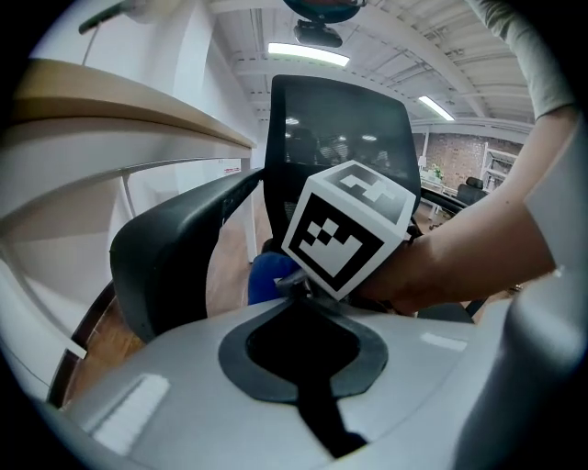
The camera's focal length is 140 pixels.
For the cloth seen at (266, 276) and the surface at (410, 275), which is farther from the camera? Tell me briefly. Farther: the cloth seen at (266, 276)
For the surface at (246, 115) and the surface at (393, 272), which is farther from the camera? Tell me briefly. Farther: the surface at (246, 115)
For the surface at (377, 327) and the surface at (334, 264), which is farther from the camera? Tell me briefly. Farther: the surface at (334, 264)
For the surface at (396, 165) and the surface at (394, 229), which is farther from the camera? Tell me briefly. Farther: the surface at (396, 165)
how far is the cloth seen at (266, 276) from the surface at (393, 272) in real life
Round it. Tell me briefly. 18 cm
